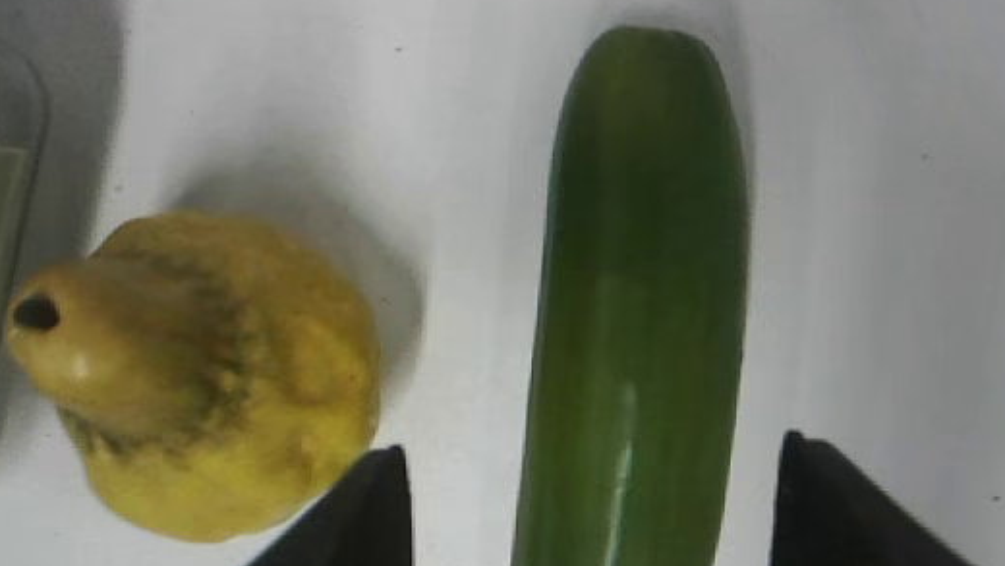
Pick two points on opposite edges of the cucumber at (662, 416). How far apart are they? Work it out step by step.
Actual size ≈ 4.6 cm
Edge pixels: (528, 403), (736, 424)
Size in the image = √((736 - 528)² + (424 - 403)²) = 209 px
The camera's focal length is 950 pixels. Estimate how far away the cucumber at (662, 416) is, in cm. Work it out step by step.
Depth = focal length · actual size / size in the image = 950 · 4.6 / 209 = 20.9 cm
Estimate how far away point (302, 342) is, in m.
0.194
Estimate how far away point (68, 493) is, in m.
0.248
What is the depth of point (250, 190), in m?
0.237
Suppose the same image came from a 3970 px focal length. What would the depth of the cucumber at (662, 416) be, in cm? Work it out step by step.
Depth = focal length · actual size / size in the image = 3970 · 4.6 / 209 = 87.4 cm
